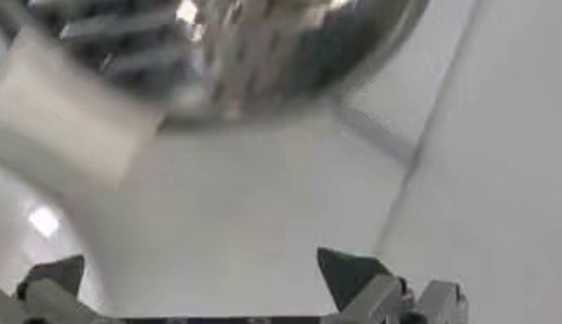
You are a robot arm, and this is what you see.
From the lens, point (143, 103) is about 11.4 inches away.
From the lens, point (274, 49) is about 15.5 inches away.
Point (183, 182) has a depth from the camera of 20.0 inches.
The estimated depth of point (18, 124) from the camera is 10.7 inches.
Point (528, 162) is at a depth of 26.5 inches.
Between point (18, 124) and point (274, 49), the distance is 7.3 inches.
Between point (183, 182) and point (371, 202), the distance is 7.7 inches.
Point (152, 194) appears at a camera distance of 19.5 inches.
